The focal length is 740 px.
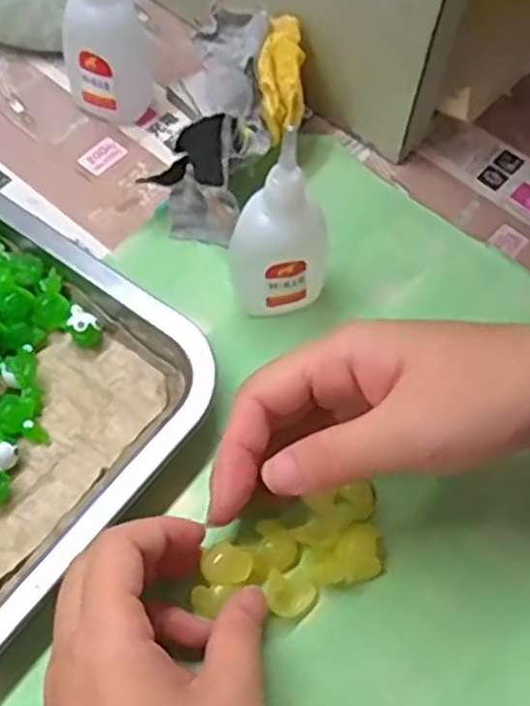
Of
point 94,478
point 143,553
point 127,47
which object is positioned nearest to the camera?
point 143,553

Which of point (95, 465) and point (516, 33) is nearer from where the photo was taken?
point (95, 465)

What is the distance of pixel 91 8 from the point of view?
1.223ft

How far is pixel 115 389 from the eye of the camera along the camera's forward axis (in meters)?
0.33

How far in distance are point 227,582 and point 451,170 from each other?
250 mm

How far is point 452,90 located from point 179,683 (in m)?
0.32

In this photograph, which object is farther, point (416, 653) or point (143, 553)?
point (416, 653)

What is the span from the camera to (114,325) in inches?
13.43

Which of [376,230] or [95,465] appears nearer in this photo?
[95,465]

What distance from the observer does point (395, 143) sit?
15.59 inches

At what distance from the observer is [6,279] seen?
1.070 ft

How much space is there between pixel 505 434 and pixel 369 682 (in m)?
0.11

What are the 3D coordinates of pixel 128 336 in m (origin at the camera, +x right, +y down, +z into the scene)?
(-0.063, -0.007, 0.339)

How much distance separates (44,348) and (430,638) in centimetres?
21.1

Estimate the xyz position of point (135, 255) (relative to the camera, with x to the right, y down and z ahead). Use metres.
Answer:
(-0.065, -0.047, 0.373)

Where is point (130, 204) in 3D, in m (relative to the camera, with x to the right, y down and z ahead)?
(-0.069, -0.075, 0.387)

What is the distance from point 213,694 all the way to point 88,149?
29.4 cm

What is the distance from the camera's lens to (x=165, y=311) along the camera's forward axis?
33.1 cm

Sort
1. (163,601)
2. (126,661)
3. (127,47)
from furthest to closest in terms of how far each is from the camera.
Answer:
(127,47), (163,601), (126,661)

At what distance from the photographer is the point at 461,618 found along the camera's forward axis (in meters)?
0.29

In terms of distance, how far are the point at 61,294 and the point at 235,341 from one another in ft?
0.27

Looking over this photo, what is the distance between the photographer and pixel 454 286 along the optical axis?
0.37 meters

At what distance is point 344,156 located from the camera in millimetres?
404
